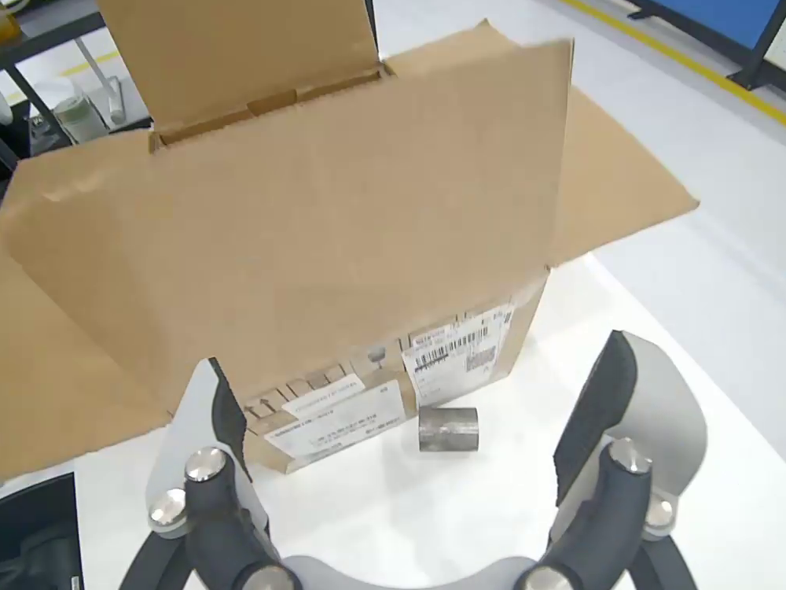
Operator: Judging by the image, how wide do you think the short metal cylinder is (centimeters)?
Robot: Approx. 4.9 centimetres
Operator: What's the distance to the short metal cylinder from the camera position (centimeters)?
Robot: Approx. 31.0 centimetres
